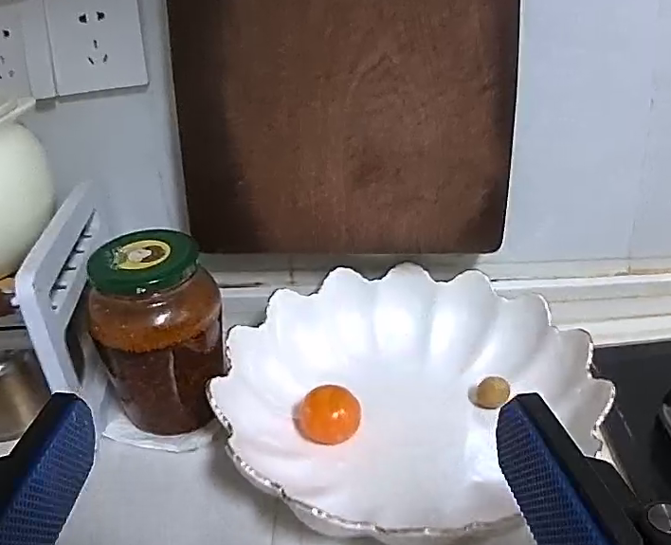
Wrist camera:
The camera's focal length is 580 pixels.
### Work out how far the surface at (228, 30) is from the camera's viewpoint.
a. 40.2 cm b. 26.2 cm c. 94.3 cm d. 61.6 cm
a. 40.2 cm

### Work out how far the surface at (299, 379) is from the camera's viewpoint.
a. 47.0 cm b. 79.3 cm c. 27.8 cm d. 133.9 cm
a. 47.0 cm

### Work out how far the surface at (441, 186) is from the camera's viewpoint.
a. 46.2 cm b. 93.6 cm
a. 46.2 cm

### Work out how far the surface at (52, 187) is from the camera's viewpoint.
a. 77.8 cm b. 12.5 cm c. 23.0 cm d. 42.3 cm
d. 42.3 cm

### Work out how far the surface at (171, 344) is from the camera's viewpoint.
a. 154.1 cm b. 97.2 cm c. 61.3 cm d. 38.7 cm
d. 38.7 cm

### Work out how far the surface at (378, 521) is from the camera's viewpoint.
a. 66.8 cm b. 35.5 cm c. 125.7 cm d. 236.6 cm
b. 35.5 cm

